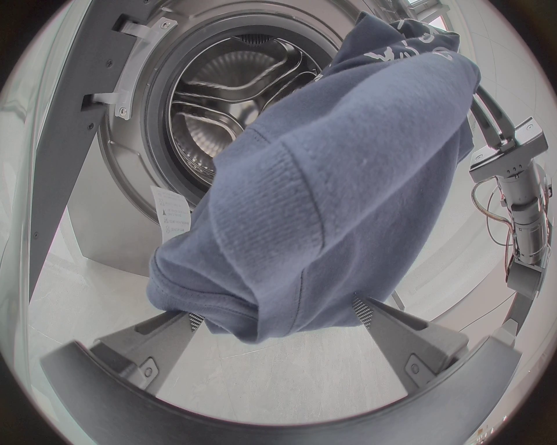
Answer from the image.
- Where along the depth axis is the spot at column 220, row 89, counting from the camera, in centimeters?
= 31.1
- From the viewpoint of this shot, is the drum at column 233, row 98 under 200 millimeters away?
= Nope.
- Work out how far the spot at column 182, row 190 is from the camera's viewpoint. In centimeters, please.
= 20.9
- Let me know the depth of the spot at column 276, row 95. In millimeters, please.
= 354
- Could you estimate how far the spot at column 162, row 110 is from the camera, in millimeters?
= 136
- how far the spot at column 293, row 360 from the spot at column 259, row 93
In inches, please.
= 34.3
